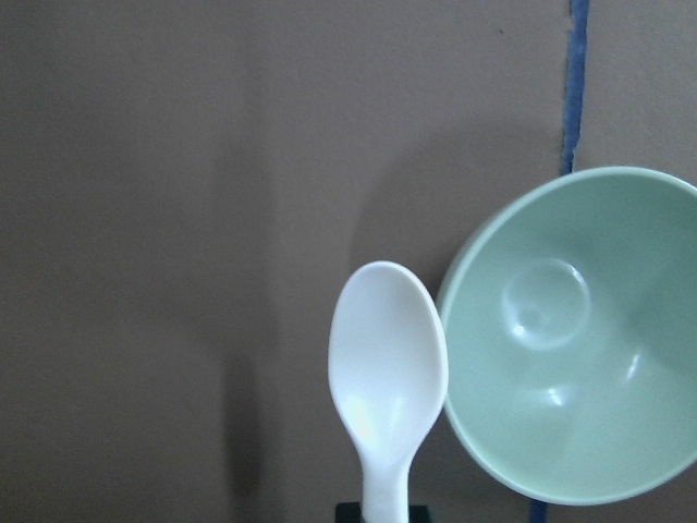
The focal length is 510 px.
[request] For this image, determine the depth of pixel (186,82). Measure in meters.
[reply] 0.218
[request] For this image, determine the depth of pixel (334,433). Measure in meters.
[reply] 0.247
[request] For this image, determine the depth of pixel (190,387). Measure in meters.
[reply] 0.235
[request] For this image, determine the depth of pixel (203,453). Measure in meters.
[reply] 0.240
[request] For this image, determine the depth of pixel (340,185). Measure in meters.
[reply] 0.232
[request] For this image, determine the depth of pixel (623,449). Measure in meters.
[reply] 0.223
